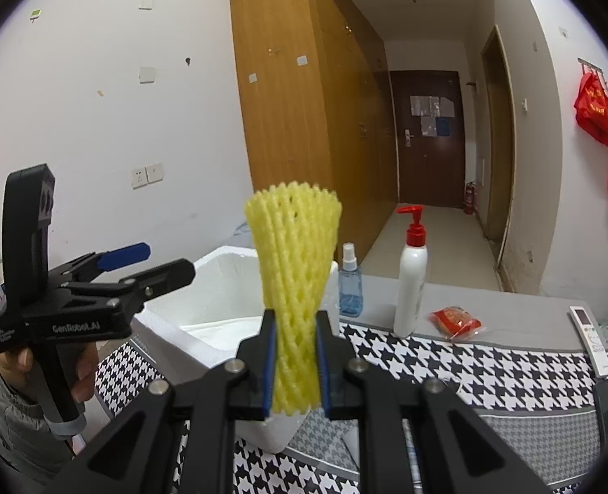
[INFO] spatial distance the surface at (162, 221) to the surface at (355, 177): 130.8 cm.
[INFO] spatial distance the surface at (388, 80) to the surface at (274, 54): 254.4 cm.
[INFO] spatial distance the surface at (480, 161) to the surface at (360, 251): 218.2 cm.
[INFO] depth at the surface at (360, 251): 204.3 cm.
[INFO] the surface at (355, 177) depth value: 175.6 cm.
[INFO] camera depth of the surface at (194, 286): 29.4 cm.
